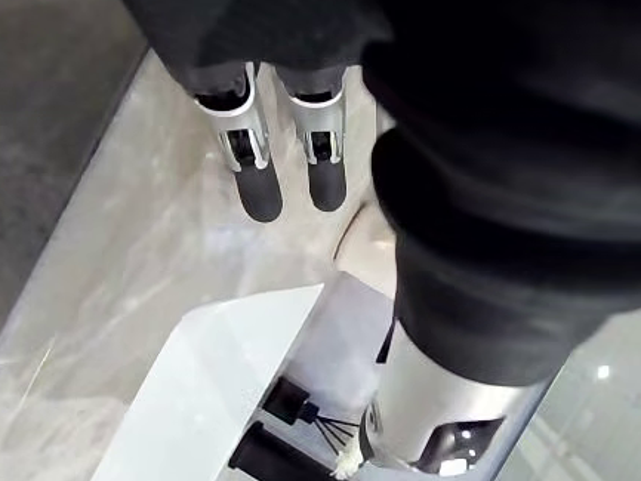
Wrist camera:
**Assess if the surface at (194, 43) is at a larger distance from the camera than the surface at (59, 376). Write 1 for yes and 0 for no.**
0

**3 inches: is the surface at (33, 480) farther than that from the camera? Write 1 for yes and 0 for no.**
1

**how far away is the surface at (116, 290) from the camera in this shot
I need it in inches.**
6.0

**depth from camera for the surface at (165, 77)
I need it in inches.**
4.7

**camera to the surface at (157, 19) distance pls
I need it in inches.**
3.0

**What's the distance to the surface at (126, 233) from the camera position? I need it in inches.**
5.7

